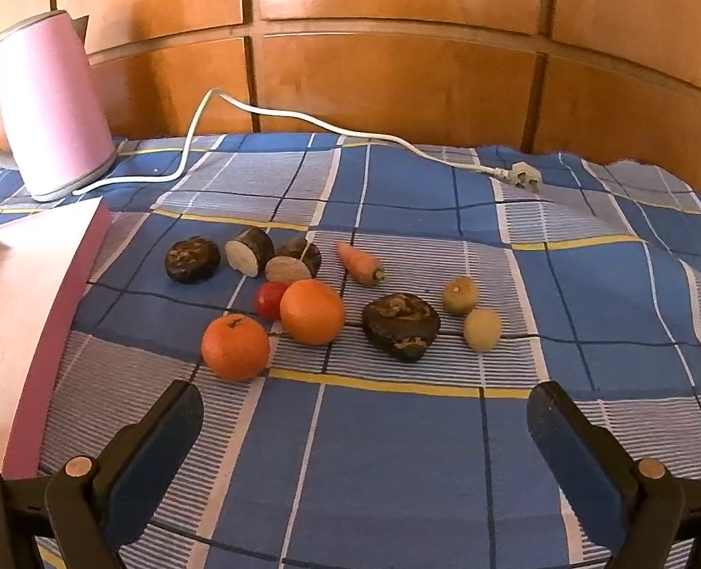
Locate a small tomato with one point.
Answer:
[270,300]

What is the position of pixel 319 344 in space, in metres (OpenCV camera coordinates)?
(-0.019, 0.036, 0.236)

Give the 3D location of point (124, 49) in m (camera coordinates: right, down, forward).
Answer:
(-0.352, -0.355, 0.452)

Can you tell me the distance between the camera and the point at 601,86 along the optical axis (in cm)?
40.6

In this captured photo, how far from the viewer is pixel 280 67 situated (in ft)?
1.52

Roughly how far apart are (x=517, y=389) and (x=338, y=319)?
0.378 feet

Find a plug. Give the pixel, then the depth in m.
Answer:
(524, 175), 0.381 m

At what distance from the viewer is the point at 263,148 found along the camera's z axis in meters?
0.47

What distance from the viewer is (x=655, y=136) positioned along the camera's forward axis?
0.43 m

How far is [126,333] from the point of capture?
243mm

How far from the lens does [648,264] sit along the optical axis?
0.881 feet

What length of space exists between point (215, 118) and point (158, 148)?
9.6cm

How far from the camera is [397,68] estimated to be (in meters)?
0.45

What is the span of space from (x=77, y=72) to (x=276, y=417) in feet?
1.53

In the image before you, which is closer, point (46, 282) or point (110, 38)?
point (46, 282)

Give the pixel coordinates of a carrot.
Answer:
[362, 263]

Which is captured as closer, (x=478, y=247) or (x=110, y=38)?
(x=478, y=247)

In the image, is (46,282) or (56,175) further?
(56,175)

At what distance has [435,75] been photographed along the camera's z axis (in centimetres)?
44.4

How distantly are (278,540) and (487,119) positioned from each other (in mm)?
513
